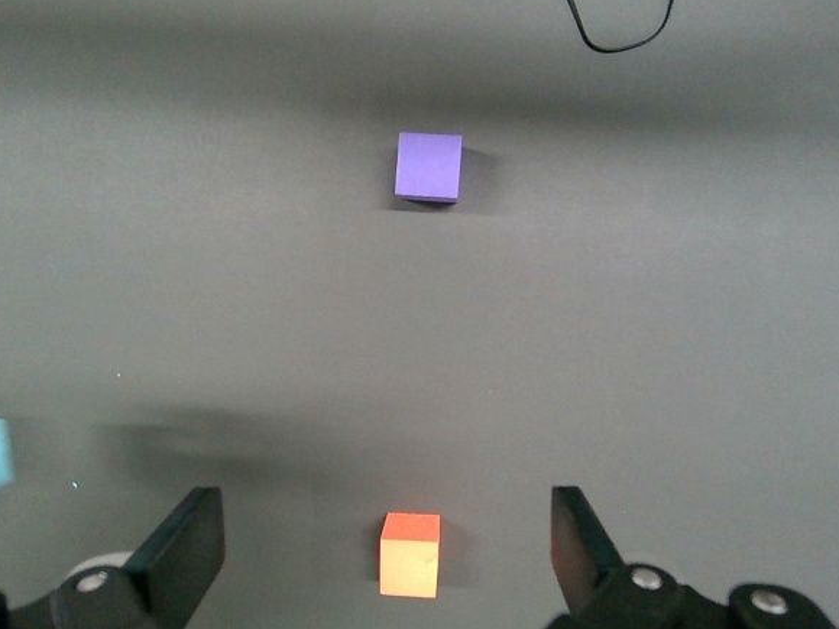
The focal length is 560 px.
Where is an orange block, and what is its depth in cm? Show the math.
Location: (411, 555)
Opposite edges: (378, 553), (438, 556)
Apparent size = sqrt((438 - 378)**2 + (556 - 553)**2) = 60 px
True size ~ 6.3 cm
Distance from the camera = focal length * true size / apparent size = 560 * 6.3 / 60 = 58.8 cm
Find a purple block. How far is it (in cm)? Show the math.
Location: (428, 165)
Opposite edges: (425, 202), (431, 133)
Apparent size = sqrt((431 - 425)**2 + (202 - 133)**2) = 69 px
True size ~ 6.5 cm
Distance from the camera = focal length * true size / apparent size = 560 * 6.5 / 69 = 52.8 cm
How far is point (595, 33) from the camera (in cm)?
56.5
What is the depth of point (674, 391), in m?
0.595
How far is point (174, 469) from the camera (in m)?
0.653
